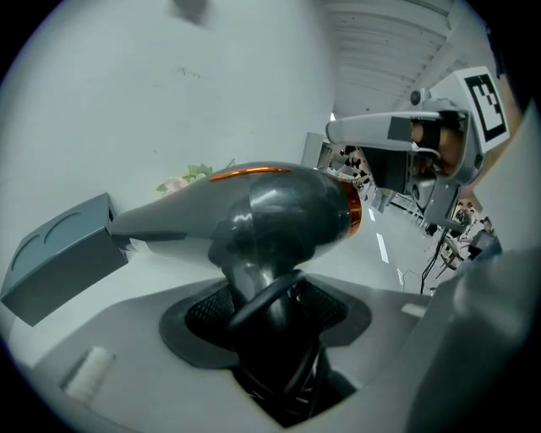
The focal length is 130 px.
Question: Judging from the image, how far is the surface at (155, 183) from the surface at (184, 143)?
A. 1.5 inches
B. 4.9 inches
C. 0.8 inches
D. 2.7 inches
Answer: B. 4.9 inches

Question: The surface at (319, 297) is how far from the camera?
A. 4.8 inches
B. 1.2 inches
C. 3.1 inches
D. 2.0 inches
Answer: C. 3.1 inches

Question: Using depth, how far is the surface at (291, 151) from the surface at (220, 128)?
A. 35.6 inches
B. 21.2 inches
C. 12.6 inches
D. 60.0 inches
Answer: B. 21.2 inches

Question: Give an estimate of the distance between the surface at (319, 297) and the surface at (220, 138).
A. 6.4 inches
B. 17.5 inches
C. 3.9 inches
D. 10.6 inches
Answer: B. 17.5 inches

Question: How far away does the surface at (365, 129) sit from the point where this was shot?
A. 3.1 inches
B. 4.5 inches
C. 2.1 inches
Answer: A. 3.1 inches

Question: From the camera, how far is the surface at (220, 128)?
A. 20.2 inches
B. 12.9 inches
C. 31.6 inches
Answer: B. 12.9 inches

